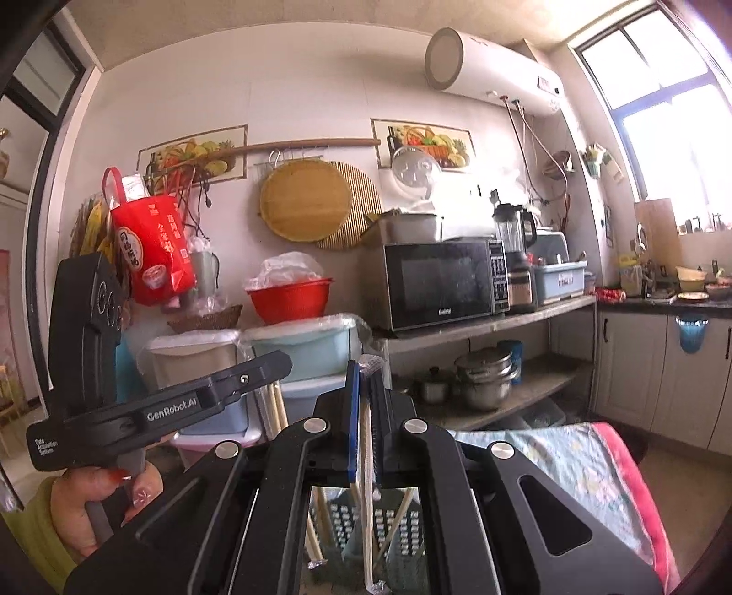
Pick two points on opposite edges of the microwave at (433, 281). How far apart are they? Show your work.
Actual size: about 25.5 cm
Edges: (431, 243), (436, 324)
Size in the image = sqrt((436 - 431)^2 + (324 - 243)^2) = 81 px
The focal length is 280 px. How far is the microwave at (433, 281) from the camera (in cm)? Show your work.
Distance from the camera = focal length * actual size / size in the image = 280 * 25.5 / 81 = 88.1 cm
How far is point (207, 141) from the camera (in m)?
0.994
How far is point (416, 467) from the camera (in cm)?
6.7
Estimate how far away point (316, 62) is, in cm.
109.5
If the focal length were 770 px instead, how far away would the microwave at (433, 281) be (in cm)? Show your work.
Distance from the camera = focal length * actual size / size in the image = 770 * 25.5 / 81 = 242.4 cm
